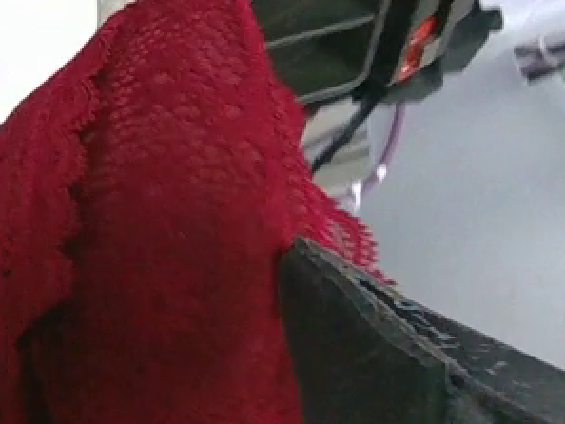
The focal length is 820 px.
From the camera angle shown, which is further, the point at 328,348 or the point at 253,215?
the point at 253,215

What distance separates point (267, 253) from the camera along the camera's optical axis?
0.488 feet

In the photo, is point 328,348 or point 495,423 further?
point 328,348

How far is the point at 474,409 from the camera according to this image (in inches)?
3.30

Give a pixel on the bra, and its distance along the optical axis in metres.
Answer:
(153,244), 0.151 metres

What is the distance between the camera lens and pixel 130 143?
0.154 metres

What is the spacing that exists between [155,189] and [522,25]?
343mm

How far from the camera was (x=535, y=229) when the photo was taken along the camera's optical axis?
0.776m

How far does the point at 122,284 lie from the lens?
15.3 centimetres

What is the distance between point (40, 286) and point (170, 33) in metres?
0.057

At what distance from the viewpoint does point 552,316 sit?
764 mm

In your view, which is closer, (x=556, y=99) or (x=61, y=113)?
(x=61, y=113)

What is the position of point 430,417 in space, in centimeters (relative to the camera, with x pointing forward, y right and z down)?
(9.2, 1.4, 2.1)

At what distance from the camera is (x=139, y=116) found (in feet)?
0.512

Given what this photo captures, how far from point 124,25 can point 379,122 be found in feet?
1.571

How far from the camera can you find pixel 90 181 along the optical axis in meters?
0.154

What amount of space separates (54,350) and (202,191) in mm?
45

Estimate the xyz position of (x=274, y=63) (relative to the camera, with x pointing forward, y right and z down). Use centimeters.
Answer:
(22.7, -0.3, -4.0)
